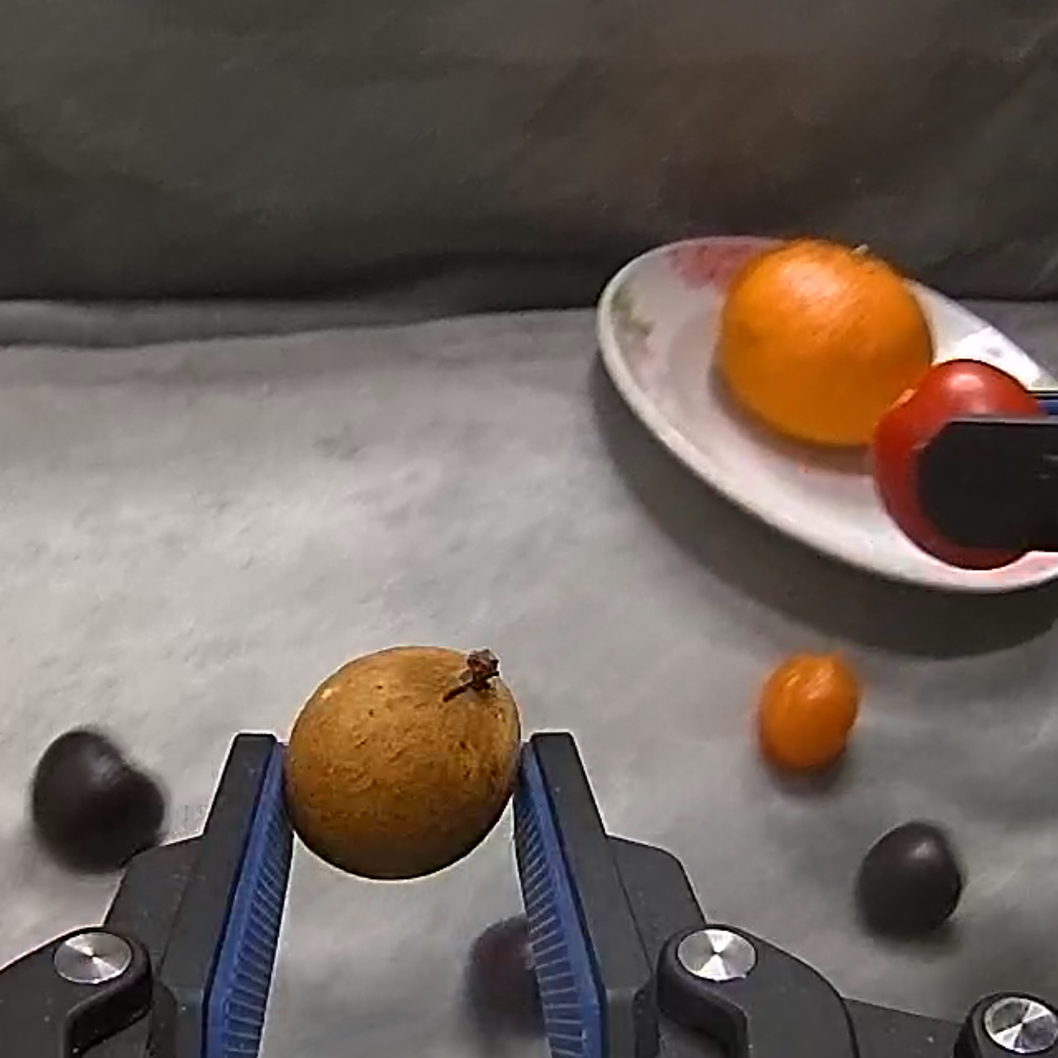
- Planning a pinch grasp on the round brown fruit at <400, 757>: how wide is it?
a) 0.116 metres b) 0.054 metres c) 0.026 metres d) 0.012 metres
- c
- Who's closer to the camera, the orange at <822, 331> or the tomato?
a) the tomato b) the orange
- a
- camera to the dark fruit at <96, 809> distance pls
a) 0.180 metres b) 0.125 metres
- a
